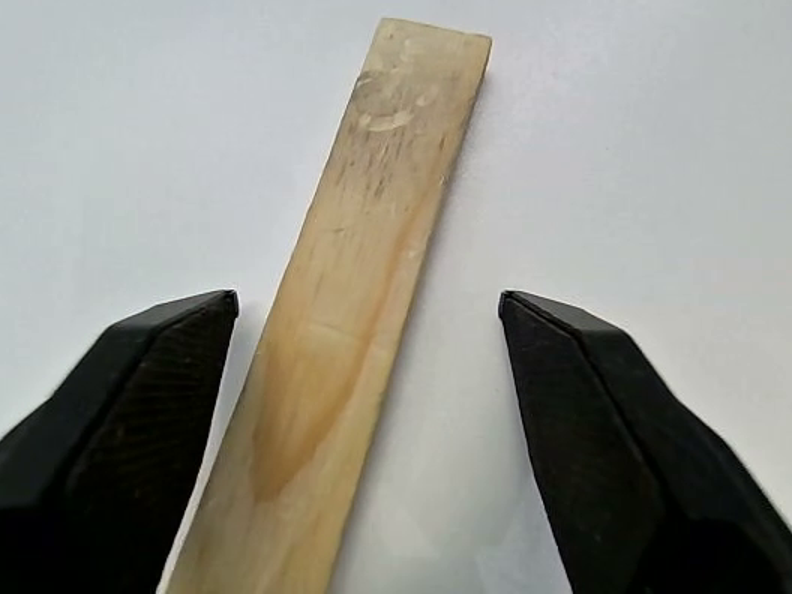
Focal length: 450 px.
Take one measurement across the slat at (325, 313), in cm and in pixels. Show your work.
Actual size ≈ 2.8 cm
Opposite edges: (276, 295), (400, 341)
Apparent size = √((400 - 276)² + (341 - 295)²) = 132 px
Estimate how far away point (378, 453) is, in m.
0.098
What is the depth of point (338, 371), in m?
0.090
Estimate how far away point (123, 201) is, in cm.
12.0
